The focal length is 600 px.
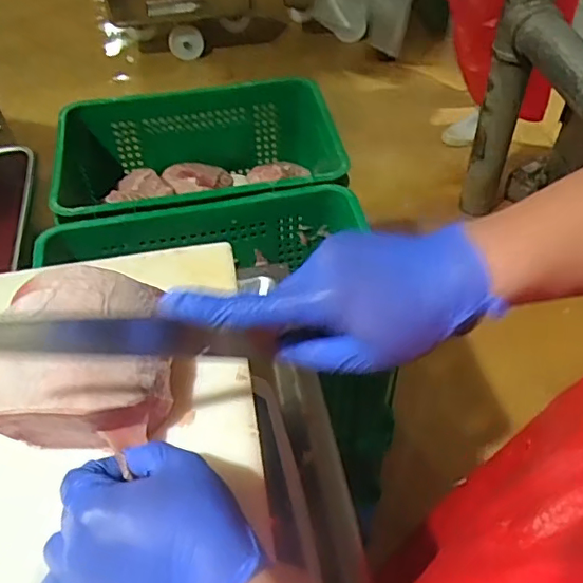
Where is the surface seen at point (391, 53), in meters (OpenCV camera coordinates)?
(0.433, -1.034, 2.590)

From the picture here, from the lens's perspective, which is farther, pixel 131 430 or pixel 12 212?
pixel 12 212

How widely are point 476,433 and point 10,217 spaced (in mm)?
1282

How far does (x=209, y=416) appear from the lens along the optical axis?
0.426 m

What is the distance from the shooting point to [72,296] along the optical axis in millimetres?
424

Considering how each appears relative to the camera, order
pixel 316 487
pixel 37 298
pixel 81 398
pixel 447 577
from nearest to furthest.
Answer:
1. pixel 447 577
2. pixel 81 398
3. pixel 37 298
4. pixel 316 487

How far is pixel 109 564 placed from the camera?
11.83 inches

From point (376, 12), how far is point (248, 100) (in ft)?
4.815

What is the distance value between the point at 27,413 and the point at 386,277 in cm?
23.2

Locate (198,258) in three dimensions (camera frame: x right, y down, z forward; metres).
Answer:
(-0.083, -0.030, 0.531)

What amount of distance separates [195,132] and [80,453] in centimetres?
98.8

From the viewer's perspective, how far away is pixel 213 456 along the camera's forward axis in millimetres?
406

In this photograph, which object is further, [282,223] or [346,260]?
[282,223]

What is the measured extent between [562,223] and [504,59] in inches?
62.96

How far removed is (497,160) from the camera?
2065 mm

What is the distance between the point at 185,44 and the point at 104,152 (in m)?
1.668

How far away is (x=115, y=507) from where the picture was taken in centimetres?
30.7

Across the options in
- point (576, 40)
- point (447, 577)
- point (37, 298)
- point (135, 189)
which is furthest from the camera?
point (576, 40)

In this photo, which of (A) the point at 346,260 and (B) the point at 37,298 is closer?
(A) the point at 346,260

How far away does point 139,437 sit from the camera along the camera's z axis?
399 millimetres

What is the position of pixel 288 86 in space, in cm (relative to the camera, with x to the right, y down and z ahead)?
(-0.6, -42.9, 124.5)

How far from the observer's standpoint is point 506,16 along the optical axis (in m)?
1.707

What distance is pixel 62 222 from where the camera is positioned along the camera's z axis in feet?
3.234
